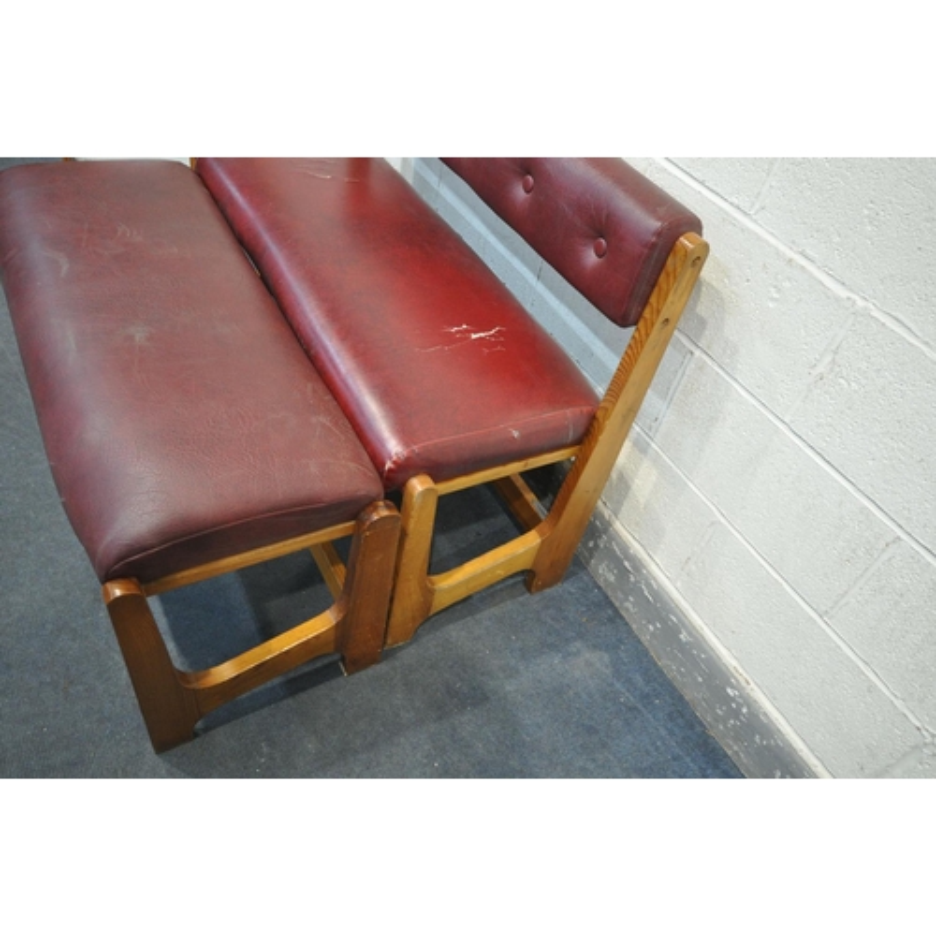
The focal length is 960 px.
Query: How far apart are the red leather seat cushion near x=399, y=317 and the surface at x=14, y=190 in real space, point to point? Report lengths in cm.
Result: 61 cm
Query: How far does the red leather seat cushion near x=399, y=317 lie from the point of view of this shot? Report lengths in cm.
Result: I'd say 135 cm.
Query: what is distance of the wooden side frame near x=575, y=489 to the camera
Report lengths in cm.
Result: It's roughly 142 cm from the lens.
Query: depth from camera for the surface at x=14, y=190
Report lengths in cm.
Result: It's about 142 cm away.
